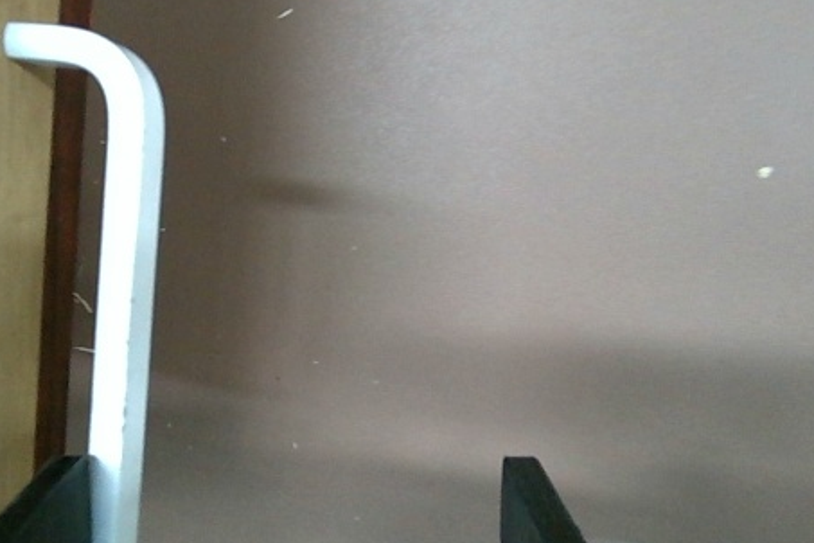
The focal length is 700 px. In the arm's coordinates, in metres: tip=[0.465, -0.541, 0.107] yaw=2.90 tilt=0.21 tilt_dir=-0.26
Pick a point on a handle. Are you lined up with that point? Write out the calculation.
Handle: pixel (124, 320)
Going straight down, the gripper lands at: (378, 349)
Gap right in the picture ≈ -0.029 m
Gap up in the picture ≈ 0.043 m
Picture right, in the arm's axes = (cos(yaw), sin(yaw)) = (cos(2.90), sin(2.90)) = (-0.971, 0.239)
Picture up, in the arm's axes = (-sin(yaw), cos(yaw)) = (-0.239, -0.971)
Move = gap right * picture right + gap up * picture up = -0.029 * (-0.971, 0.239) + 0.043 * (-0.239, -0.971) = (0.018, -0.049) m
New position = tip + move = (0.465, -0.541) + (0.018, -0.049) = (0.483, -0.590) m
Length of the move = sqrt(0.018^2 + (-0.049)^2) = 0.052 m
Lined up (within 0.02 m)? 0.052 >= 0.02, so no
